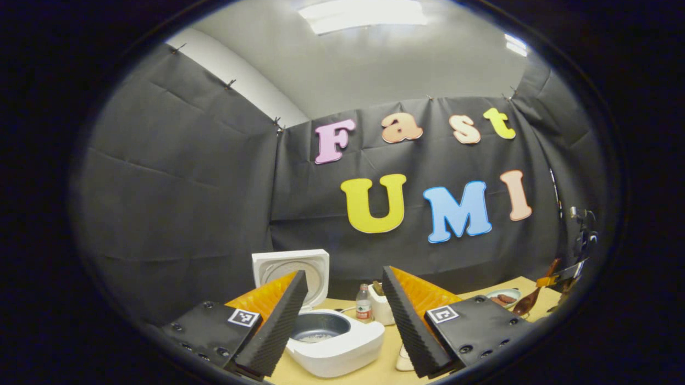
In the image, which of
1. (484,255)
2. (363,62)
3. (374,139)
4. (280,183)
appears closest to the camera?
(484,255)

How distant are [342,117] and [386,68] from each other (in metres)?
1.538

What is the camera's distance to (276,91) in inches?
90.24

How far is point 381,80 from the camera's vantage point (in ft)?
6.710

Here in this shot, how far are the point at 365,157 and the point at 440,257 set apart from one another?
0.767 metres

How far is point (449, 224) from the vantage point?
2.465 ft

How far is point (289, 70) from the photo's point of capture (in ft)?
6.254

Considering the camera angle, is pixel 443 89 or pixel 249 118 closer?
pixel 249 118

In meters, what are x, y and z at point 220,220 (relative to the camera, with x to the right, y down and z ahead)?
(-0.643, 0.168, 0.756)

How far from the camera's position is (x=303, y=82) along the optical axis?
7.299 feet

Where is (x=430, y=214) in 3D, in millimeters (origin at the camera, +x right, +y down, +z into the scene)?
(446, 127, 810)

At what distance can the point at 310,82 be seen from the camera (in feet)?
7.269

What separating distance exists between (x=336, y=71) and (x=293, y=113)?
1.200 m

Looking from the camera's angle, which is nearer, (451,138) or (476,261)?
(476,261)

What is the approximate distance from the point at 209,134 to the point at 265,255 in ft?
2.628

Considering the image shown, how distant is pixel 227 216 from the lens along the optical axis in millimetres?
809

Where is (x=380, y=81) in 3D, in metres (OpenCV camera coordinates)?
(0.564, -1.871, 2.075)

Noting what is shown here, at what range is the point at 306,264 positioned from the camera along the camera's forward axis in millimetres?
527

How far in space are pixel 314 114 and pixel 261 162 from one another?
2423 mm

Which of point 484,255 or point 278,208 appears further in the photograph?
point 278,208

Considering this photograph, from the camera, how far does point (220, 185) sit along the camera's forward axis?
79.0 centimetres

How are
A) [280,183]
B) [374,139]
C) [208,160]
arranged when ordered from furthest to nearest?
[280,183], [374,139], [208,160]

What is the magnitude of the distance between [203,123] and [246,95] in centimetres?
146.9
